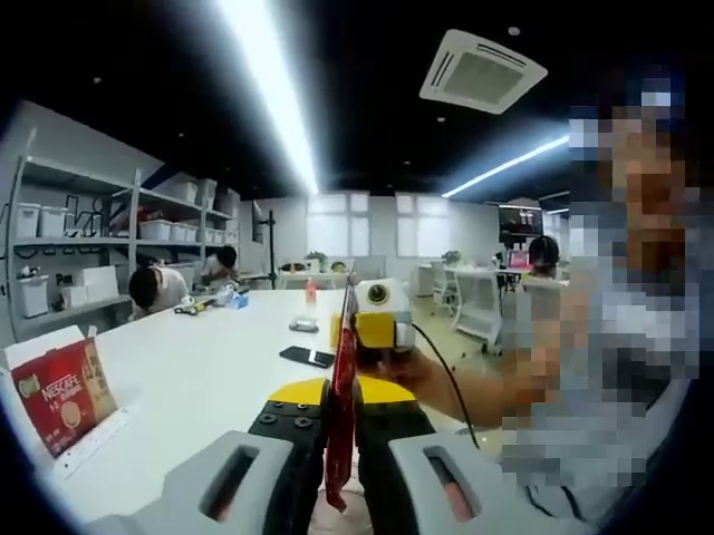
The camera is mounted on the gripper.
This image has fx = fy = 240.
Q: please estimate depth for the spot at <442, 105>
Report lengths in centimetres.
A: 194.2 centimetres
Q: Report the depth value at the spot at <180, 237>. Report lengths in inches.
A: 98.6 inches
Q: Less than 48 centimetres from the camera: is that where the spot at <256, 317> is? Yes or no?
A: no
